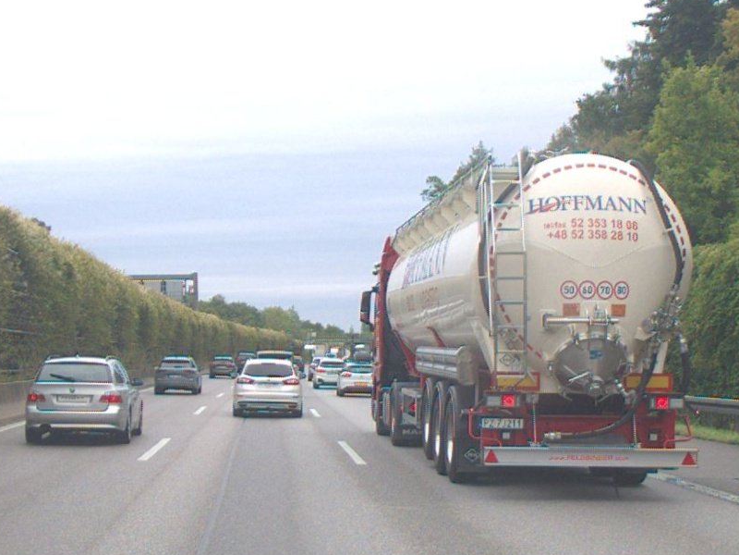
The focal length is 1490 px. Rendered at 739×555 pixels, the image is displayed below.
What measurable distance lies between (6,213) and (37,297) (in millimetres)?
3868

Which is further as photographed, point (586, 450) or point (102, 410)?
point (102, 410)

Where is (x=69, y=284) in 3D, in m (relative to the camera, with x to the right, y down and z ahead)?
(-9.46, 0.20, 46.67)

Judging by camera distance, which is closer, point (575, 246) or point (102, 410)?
point (575, 246)

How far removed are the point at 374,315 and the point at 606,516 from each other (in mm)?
15656

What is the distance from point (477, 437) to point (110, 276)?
42.8 m

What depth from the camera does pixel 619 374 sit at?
1557 centimetres

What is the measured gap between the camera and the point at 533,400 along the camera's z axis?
52.3ft

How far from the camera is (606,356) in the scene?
51.7 ft

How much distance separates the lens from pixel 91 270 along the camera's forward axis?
53.7m

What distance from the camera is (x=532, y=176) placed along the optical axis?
1597 cm

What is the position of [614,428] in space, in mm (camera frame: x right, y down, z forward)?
(2664, 1579, 16351)

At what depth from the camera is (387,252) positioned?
1143 inches

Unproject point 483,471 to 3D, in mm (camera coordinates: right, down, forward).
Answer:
(1331, 2156, 17428)

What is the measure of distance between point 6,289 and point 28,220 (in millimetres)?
4244

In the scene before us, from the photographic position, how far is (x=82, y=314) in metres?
49.4

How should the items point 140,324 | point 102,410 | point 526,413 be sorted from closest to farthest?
1. point 526,413
2. point 102,410
3. point 140,324

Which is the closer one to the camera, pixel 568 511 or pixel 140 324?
pixel 568 511

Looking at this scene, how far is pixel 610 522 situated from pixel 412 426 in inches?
452

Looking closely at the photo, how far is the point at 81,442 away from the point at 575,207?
12532mm

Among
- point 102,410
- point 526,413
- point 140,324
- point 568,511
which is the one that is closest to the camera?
point 568,511

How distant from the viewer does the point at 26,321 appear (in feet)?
128

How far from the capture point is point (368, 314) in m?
30.9
